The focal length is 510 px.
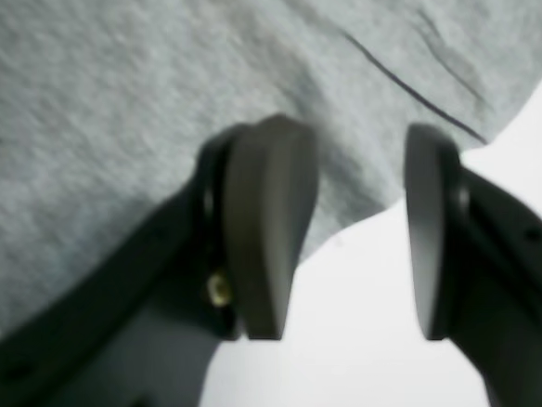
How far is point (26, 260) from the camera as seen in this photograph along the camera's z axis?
165 millimetres

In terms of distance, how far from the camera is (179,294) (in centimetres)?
8.2

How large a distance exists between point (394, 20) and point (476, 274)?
0.165m

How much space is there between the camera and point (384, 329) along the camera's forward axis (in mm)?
222

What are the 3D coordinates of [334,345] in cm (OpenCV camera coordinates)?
(2.7, 5.9, 21.2)

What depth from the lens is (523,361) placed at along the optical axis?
69 mm

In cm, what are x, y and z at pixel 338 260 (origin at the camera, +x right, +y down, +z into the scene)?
(2.9, 2.4, 21.1)

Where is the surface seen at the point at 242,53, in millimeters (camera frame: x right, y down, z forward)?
(-10, -56, 189)

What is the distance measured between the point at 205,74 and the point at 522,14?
0.562 feet

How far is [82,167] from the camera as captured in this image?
0.170 meters

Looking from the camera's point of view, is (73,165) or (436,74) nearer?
(73,165)

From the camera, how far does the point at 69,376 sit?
2.39 inches

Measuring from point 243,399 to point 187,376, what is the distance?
0.388 feet

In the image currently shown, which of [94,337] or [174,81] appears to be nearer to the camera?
[94,337]

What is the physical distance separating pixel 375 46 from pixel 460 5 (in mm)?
55

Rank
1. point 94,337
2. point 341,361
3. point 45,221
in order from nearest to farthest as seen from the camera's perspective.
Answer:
point 94,337, point 45,221, point 341,361

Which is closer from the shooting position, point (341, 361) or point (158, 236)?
point (158, 236)

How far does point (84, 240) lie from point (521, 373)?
5.47 inches

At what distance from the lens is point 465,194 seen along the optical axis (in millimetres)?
82

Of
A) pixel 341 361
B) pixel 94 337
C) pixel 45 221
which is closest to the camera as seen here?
pixel 94 337

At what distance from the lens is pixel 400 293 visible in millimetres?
225

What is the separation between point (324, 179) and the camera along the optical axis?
0.203m

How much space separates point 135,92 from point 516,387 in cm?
14.6
